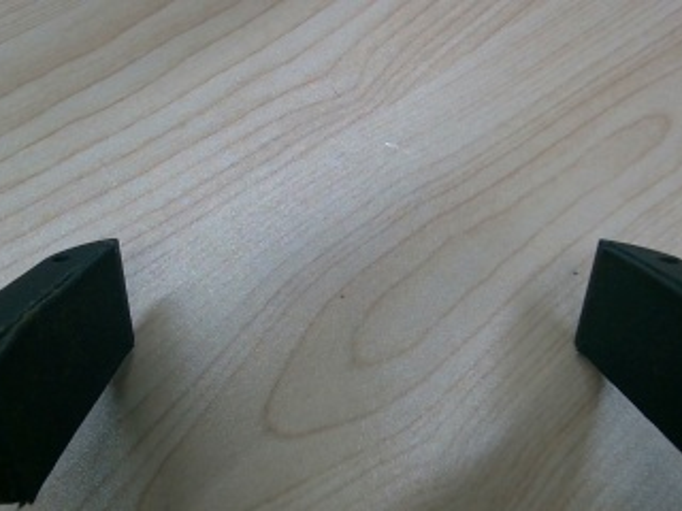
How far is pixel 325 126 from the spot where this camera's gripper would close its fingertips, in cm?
3.5

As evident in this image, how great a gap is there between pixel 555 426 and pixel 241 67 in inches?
4.32

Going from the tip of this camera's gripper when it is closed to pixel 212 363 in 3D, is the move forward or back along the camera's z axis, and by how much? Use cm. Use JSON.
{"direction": "back", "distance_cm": 2.4}

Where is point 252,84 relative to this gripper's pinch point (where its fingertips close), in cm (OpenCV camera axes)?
(-2.7, -4.6, 0.6)

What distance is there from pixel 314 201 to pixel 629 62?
95 mm

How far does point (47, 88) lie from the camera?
0.115 metres

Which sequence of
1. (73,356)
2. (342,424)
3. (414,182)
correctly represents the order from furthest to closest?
1. (414,182)
2. (342,424)
3. (73,356)

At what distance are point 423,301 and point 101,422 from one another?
6.6 cm

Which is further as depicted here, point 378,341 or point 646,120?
point 646,120

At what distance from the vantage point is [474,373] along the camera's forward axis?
90 millimetres

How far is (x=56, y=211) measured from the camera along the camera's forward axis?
0.328ft

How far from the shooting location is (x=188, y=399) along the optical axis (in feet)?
0.280

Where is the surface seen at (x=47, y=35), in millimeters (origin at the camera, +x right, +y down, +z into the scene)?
(-81, -61, 122)

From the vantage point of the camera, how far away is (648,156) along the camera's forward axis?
0.115m

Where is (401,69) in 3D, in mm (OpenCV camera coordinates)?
(16, -49, 123)

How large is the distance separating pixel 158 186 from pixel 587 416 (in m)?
0.100

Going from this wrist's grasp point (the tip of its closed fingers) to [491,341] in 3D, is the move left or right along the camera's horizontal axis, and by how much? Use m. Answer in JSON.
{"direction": "right", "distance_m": 0.026}

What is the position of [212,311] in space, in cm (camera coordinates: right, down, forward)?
(-2.6, 1.1, 9.3)

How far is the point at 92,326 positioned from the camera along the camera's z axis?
0.069 m

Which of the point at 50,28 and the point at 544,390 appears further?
the point at 50,28

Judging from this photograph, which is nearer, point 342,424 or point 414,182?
point 342,424

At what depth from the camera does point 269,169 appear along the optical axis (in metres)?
0.108

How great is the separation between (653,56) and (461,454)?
11.8 centimetres

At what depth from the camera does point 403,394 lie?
8.8cm

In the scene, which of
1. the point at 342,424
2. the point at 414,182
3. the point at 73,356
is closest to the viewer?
the point at 73,356

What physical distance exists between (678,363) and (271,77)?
10.4 centimetres

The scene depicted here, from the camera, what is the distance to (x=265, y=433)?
0.084 metres
